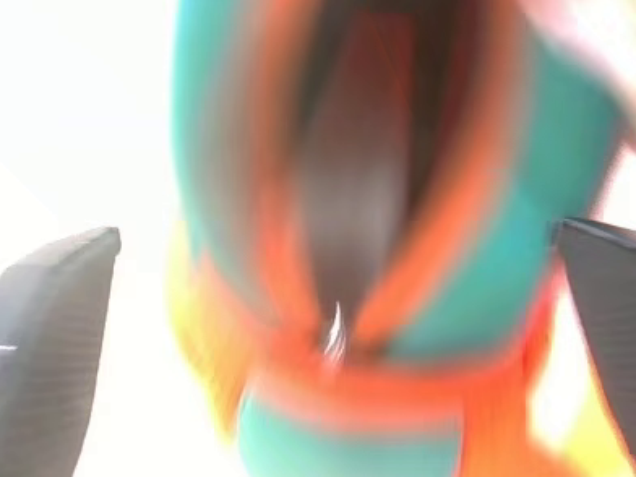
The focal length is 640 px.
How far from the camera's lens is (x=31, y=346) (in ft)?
0.221

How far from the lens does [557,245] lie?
11.6cm

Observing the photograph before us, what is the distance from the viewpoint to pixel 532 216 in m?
0.103

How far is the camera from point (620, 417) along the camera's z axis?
0.092 metres

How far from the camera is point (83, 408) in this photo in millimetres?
87

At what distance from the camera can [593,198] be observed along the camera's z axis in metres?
0.102
